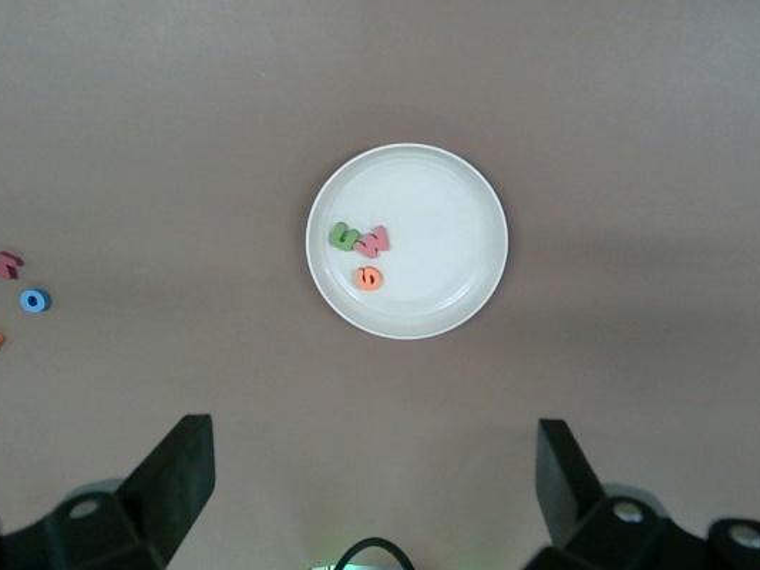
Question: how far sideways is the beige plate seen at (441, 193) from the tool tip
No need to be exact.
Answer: right 40 millimeters

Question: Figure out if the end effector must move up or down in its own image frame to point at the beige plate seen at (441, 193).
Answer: up

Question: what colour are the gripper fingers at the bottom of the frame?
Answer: The gripper fingers are black.

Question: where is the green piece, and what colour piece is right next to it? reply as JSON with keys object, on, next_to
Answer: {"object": "green piece", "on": "plate", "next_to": "pink piece"}

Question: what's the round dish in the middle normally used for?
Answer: It's a plate, normally used for serving or eating food.

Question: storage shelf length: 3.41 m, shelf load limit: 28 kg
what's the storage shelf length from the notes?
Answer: 3.41 m

